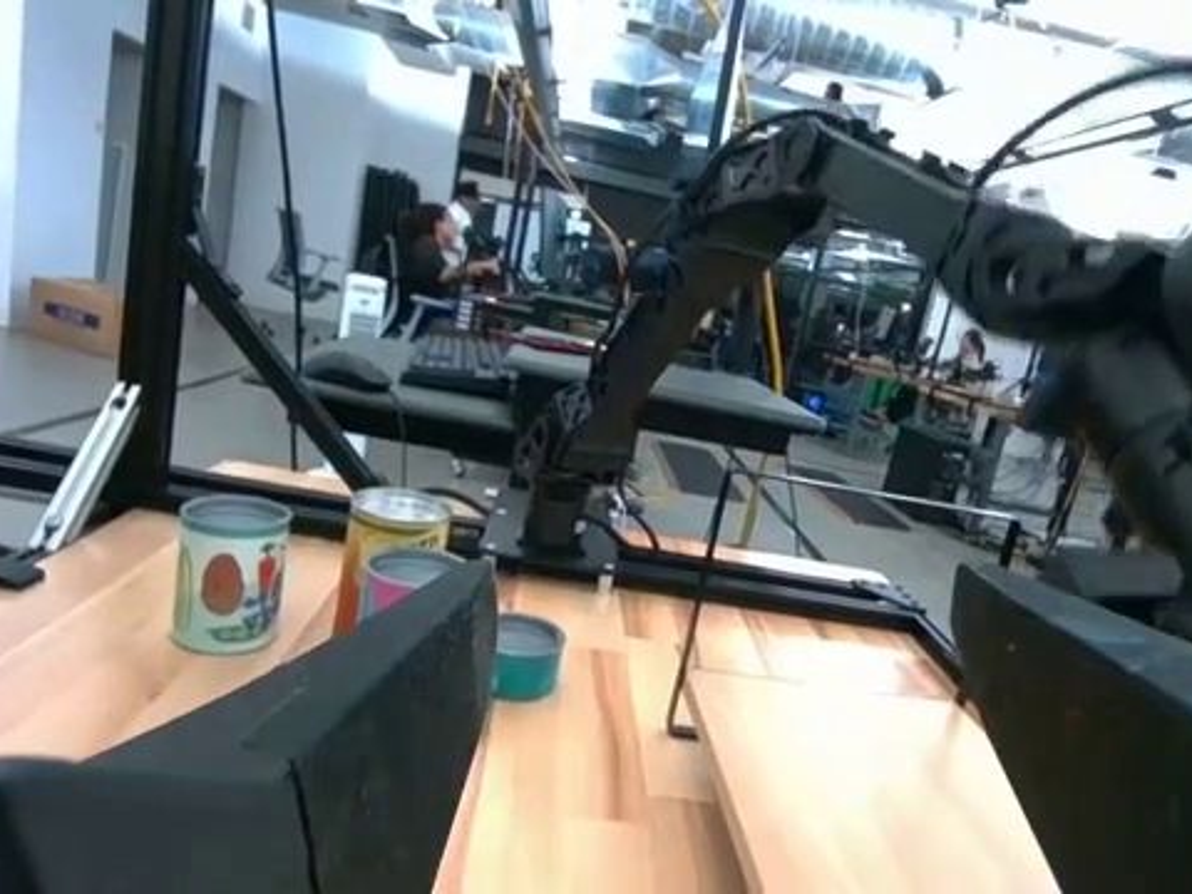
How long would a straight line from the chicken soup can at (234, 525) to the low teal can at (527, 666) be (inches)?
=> 8.0 inches.
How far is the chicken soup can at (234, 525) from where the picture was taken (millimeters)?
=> 501 millimeters.
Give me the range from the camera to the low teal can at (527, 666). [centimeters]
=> 52.6 centimeters.
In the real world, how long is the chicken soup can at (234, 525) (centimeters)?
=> 10.1 centimeters.
